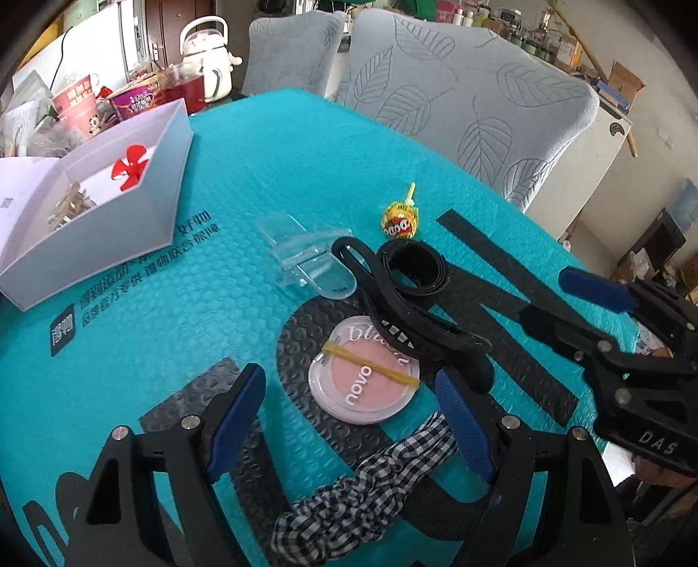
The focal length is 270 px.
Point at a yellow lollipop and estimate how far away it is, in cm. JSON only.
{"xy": [399, 220], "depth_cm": 16.5}
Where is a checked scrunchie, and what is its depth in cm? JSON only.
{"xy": [362, 493], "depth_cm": 8.4}
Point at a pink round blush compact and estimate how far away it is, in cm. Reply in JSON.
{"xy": [364, 375], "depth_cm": 12.0}
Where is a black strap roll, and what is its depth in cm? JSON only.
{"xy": [415, 266], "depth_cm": 15.8}
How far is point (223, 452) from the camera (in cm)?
6.7
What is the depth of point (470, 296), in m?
0.16
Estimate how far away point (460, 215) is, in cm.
20.2
